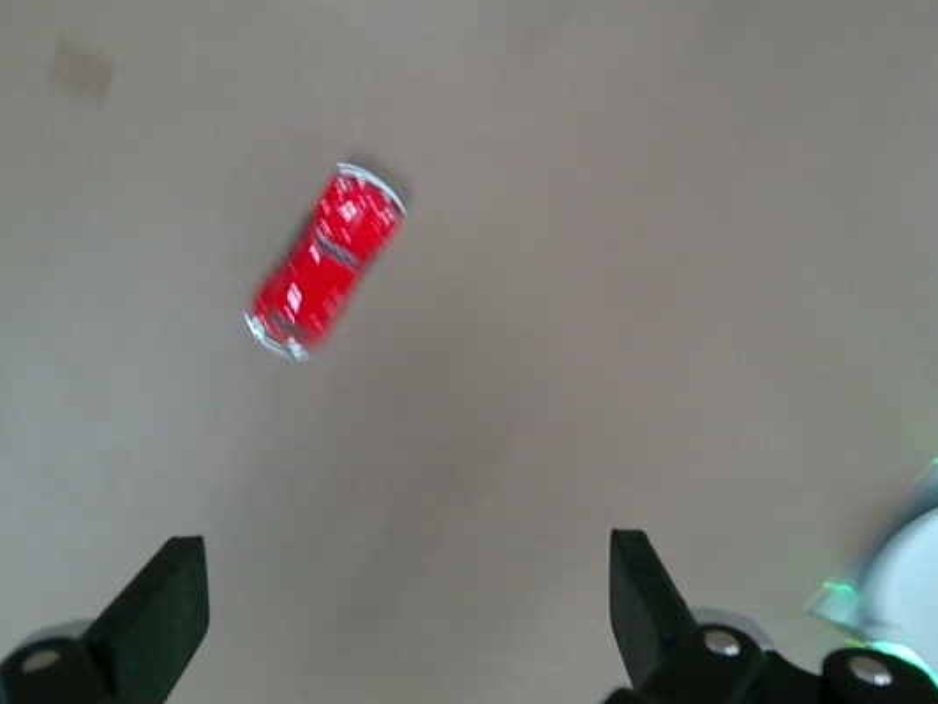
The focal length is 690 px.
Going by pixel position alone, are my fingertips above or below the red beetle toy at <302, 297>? below
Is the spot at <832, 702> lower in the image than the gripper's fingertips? yes
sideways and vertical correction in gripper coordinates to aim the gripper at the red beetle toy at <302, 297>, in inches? left: 3.0 inches, up: 1.5 inches
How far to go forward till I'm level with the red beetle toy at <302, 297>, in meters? 0.226 meters
